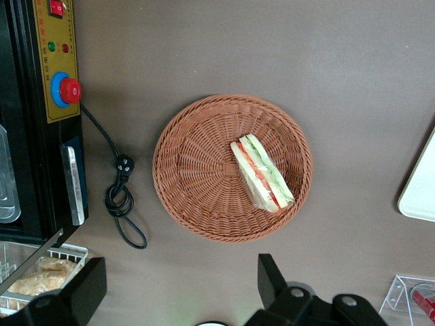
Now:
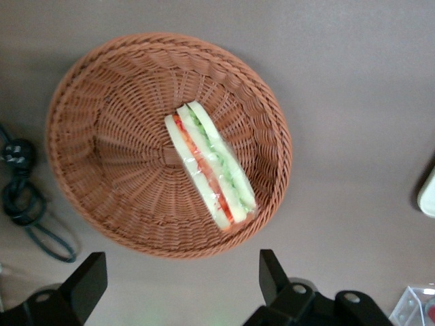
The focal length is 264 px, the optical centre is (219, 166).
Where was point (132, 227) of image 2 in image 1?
[197, 219]
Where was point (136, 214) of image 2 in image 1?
[199, 210]
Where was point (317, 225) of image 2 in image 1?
[327, 223]
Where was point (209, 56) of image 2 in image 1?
[265, 108]
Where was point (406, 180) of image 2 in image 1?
[389, 190]
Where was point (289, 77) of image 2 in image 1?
[310, 120]
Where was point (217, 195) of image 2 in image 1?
[269, 191]
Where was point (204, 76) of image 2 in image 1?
[256, 118]
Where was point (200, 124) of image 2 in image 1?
[254, 148]
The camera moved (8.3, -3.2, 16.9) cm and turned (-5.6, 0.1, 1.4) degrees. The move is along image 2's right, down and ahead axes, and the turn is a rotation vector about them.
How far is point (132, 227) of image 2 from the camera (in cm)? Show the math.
Same point in image 1: (197, 219)
Lens distortion: small
With the camera's turn undone = (197, 219) rotated by (5.6, -0.1, -1.4) degrees = (198, 193)
Parallax in x = 198 - 132 = 66 px
Pixels from centre = 198 - 219 = -21 px
Depth = (focal length × move right - pixels from centre × move ahead) / parallax = (264 × 8.3 - (-21) × 16.9) / 66 = (2191.2 - (-354.9)) / 66 = 2546.1 / 66 = 38.6 cm
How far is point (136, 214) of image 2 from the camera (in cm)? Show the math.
Same point in image 1: (199, 210)
Lens distortion: small
With the camera's turn undone = (199, 210) rotated by (5.6, -0.1, -1.4) degrees = (200, 184)
Parallax in x = 200 - 136 = 64 px
Pixels from centre = 200 - 219 = -19 px
Depth = (focal length × move right - pixels from centre × move ahead) / parallax = (264 × 8.3 - (-19) × 16.9) / 64 = (2191.2 - (-321.1)) / 64 = 2512.3 / 64 = 39.3 cm
